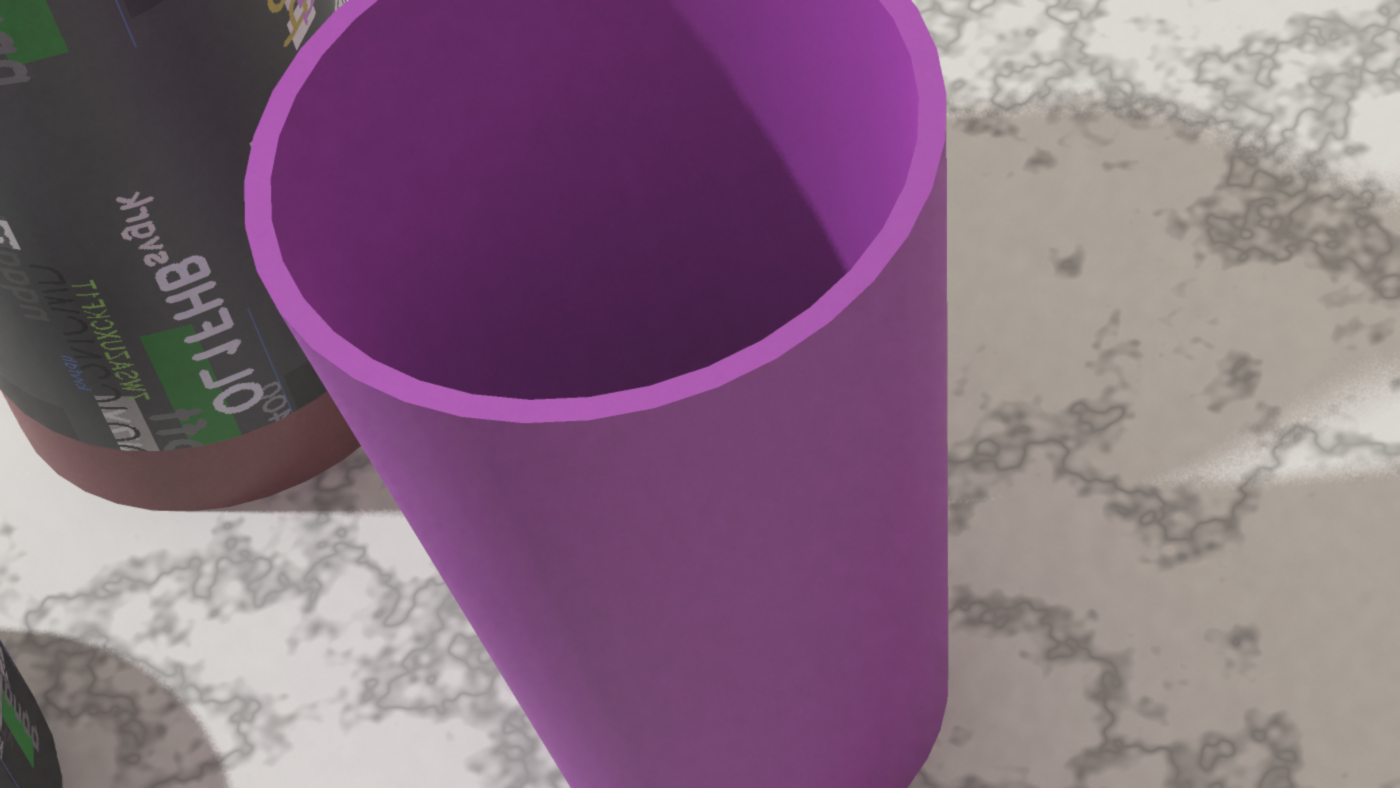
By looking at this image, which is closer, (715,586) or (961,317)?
(715,586)

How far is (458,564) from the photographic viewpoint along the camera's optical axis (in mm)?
382

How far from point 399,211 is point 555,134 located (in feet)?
0.076

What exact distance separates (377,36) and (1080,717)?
133mm

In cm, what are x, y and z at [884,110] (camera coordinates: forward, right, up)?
(38.3, 2.1, 3.3)

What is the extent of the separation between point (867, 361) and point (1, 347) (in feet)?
0.531

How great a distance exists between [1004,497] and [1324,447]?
0.147ft

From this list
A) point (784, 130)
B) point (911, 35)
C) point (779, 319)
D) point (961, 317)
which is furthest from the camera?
point (961, 317)

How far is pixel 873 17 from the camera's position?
374 mm

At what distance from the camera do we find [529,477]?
0.352 meters

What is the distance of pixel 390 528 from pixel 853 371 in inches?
5.54

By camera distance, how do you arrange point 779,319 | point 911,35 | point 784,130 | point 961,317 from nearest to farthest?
point 911,35, point 784,130, point 779,319, point 961,317

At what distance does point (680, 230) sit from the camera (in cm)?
42.3

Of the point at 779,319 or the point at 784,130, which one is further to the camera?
the point at 779,319

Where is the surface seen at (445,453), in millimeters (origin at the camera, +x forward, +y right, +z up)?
(353, -27, -6)

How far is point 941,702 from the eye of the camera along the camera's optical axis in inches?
17.27

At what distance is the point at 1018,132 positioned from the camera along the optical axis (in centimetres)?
50.6

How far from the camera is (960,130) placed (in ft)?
1.667

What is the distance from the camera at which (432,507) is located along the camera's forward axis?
1.214 feet

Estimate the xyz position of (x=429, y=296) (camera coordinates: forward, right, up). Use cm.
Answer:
(40.8, -3.3, 1.2)

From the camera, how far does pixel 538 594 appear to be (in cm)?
37.7
